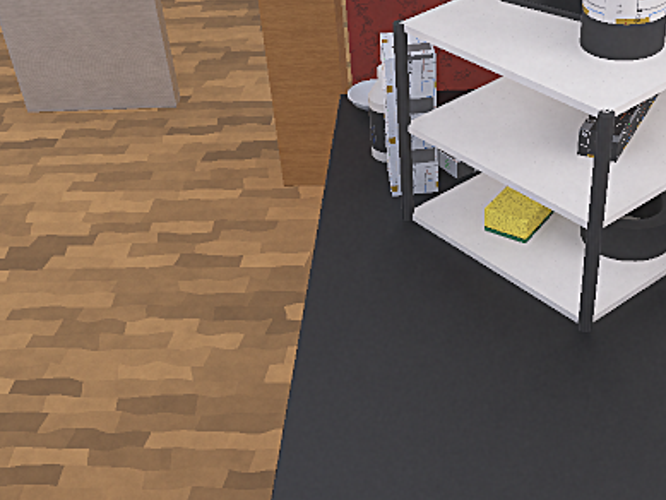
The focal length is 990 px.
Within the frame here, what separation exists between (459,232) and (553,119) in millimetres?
182

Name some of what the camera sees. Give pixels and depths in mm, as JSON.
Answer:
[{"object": "sponge", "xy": [514, 216], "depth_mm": 1233}]

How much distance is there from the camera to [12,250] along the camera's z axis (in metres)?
2.73

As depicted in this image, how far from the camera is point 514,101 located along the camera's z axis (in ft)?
4.15

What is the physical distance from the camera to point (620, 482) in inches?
37.07

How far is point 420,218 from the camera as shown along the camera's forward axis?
1308mm

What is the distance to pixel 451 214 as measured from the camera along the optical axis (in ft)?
4.29

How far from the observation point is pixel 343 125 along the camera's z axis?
1.54m

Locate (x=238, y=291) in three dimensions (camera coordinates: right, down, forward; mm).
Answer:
(-237, 106, 2495)

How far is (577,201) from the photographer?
107.7 centimetres

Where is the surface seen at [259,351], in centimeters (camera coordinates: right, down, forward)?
(-17.2, 23.8, 230.6)

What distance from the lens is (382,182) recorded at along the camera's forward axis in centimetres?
140.2
